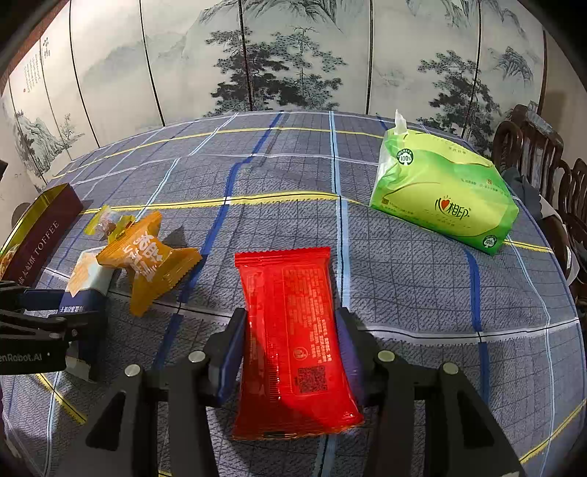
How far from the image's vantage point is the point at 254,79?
0.693 m

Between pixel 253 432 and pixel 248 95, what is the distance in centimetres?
100.0

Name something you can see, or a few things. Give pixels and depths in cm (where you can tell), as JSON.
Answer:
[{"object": "table", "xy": [257, 176], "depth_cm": 22.2}, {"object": "green tissue pack", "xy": [440, 195], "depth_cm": 14.0}, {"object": "painted folding screen", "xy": [294, 55]}, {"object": "red snack pack", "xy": [294, 341], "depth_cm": 10.1}]

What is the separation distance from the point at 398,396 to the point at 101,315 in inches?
7.23

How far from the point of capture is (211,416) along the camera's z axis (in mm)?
90

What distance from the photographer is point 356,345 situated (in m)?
0.080

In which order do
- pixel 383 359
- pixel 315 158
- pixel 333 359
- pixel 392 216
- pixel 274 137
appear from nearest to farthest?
1. pixel 383 359
2. pixel 333 359
3. pixel 392 216
4. pixel 315 158
5. pixel 274 137

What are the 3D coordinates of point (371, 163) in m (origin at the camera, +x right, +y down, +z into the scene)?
(0.100, -0.109, 0.246)

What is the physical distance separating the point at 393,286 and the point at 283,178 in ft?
0.480

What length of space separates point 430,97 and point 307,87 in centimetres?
54.1

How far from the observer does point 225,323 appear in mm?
127

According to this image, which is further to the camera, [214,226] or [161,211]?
[161,211]

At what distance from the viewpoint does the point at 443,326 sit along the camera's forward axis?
4.51 inches

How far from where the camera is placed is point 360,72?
0.655 meters

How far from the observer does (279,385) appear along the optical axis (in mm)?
87

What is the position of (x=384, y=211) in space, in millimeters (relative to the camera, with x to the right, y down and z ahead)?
(81, -36, 178)

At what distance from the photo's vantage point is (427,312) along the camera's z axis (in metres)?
0.122

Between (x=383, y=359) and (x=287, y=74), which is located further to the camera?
(x=287, y=74)
